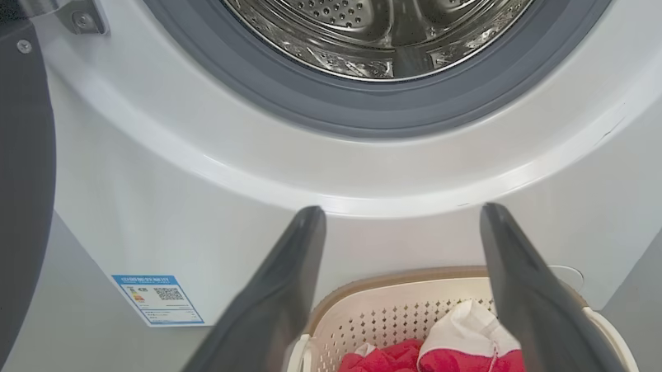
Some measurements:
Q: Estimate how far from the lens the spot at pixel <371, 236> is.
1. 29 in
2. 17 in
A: 2.
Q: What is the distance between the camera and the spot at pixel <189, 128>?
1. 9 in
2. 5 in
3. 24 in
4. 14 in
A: 4.
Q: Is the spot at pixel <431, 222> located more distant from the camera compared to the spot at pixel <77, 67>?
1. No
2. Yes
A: 2.
